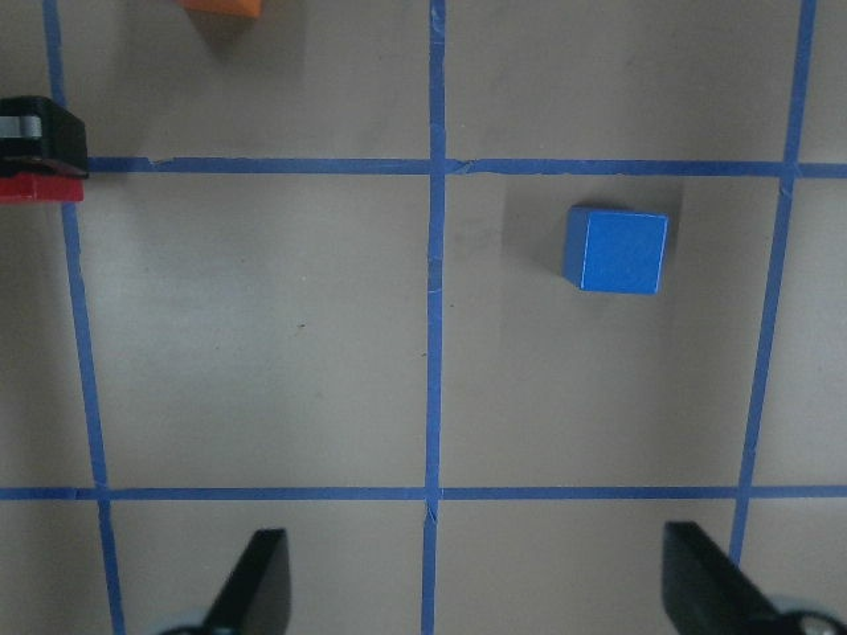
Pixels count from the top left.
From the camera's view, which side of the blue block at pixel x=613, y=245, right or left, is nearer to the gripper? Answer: left
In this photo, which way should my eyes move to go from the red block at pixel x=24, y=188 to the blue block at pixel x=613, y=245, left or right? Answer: right
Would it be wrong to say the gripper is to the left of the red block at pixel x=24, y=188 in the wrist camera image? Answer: yes
